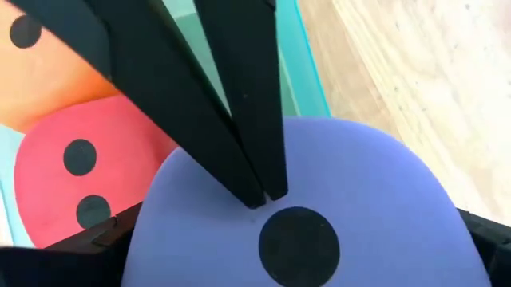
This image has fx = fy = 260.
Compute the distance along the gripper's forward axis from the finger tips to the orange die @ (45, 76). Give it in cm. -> 4 centimetres more.
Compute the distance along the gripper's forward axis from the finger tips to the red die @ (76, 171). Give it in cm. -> 2 centimetres more.
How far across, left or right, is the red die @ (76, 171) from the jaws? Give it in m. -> About 0.10 metres to the left.
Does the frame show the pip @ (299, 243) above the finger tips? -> No.
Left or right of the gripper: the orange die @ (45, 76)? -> Left!
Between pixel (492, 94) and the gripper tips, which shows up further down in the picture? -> In the picture, the gripper tips appear further down.
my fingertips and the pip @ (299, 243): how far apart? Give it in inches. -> Around 2 inches to the pip @ (299, 243).
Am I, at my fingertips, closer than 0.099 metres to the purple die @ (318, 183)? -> Yes.
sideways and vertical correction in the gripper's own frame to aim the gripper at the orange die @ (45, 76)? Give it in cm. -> Move the gripper 12 centimetres to the left and 4 centimetres up.
